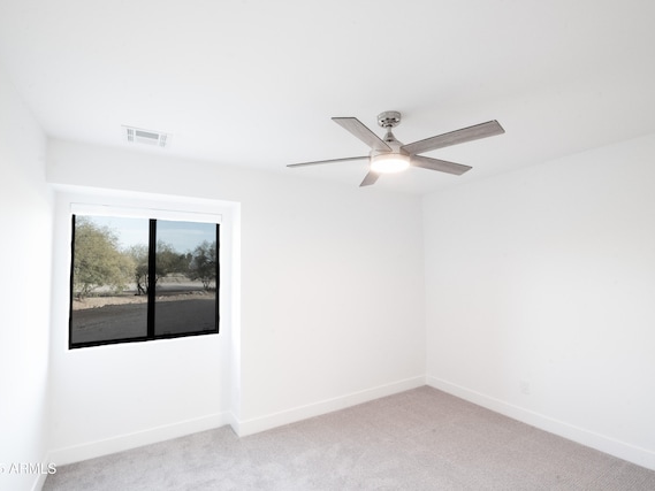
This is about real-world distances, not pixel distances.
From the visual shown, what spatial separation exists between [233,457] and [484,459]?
2.03 meters

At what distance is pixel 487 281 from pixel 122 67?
3.72 m

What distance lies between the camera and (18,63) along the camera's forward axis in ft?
5.82

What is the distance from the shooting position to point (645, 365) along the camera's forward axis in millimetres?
2625

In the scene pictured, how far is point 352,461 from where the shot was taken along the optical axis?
2.78 m

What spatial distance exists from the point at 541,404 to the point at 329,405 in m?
2.10

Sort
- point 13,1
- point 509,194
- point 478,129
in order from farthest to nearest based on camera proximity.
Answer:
point 509,194
point 478,129
point 13,1

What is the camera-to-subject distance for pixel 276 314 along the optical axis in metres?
3.59

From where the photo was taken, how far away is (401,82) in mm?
1891

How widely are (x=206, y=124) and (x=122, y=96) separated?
53cm

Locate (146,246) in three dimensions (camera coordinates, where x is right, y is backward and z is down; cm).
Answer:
(-173, -346, 1)

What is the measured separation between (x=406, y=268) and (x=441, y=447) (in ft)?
6.99

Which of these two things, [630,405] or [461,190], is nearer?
[630,405]

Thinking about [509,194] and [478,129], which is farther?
[509,194]

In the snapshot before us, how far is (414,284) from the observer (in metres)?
4.58

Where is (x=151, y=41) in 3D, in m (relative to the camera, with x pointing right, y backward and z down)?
(-0.78, -1.59, -0.90)

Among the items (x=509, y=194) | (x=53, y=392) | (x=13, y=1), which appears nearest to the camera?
(x=13, y=1)

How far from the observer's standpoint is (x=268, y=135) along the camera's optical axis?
264 cm

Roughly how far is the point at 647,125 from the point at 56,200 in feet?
15.0

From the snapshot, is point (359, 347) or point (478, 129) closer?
point (478, 129)

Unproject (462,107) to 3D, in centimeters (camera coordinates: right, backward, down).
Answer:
(85, -217, -87)

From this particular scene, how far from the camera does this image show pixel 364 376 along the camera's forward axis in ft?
13.4

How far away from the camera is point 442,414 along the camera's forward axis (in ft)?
11.8
